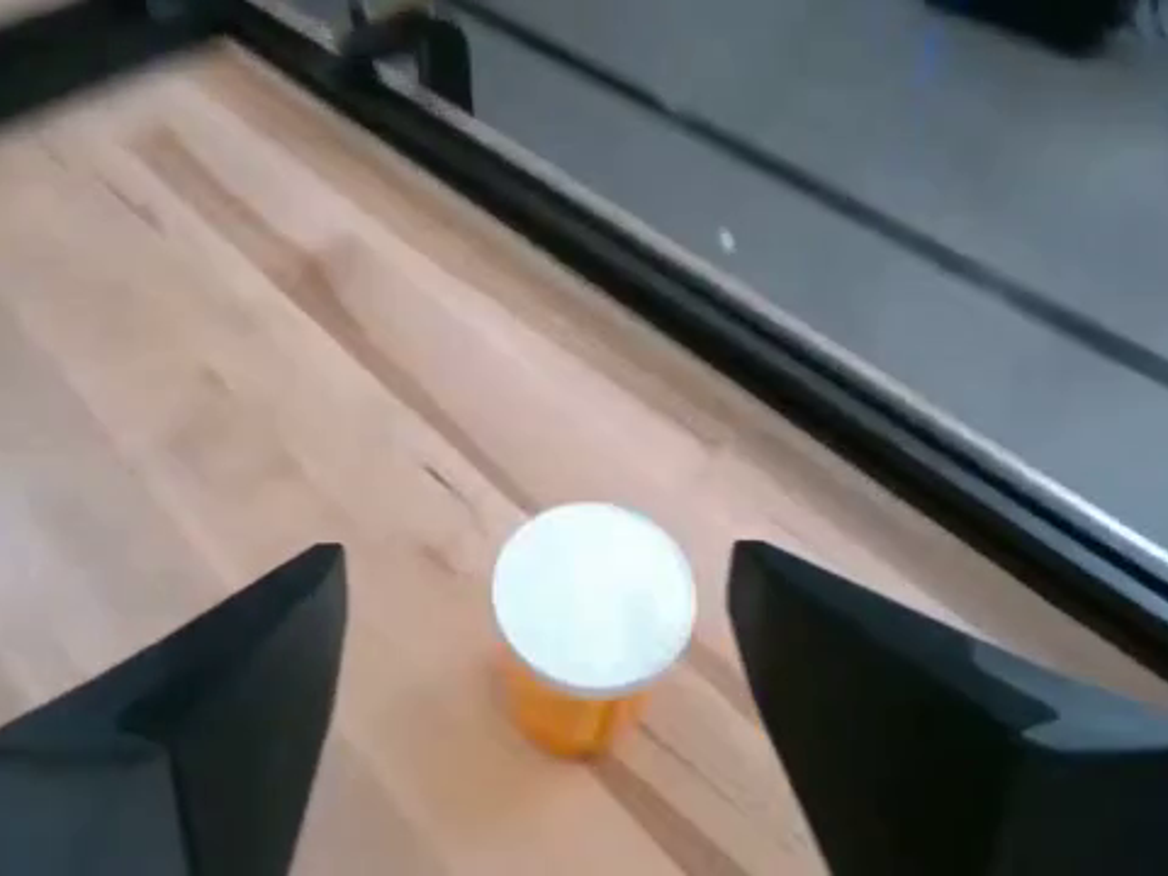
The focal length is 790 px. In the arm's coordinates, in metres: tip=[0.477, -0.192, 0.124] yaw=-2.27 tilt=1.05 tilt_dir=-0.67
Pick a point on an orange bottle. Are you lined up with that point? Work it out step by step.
Orange bottle: pixel (592, 619)
Spot straight below the gripper: (534, 815)
Offset right in the image ≈ 0.013 m
Offset up in the image ≈ 0.024 m
Image right, in the arm's axes = (cos(yaw), sin(yaw)) = (cos(-2.27), sin(-2.27)) = (-0.644, -0.765)
Image up, in the arm's axes = (-sin(yaw), cos(yaw)) = (0.765, -0.644)
Move = offset right × image right + offset up × image up = 0.013 × (-0.644, -0.765) + 0.024 × (0.765, -0.644) = (0.010, -0.025) m
Target = tip + move = (0.477, -0.192) + (0.010, -0.025) = (0.487, -0.217) m
Length of the move = √(0.010² + (-0.025)²) = 0.027 m
Lined up (within 0.02 m)? 0.027 ≥ 0.02, so no
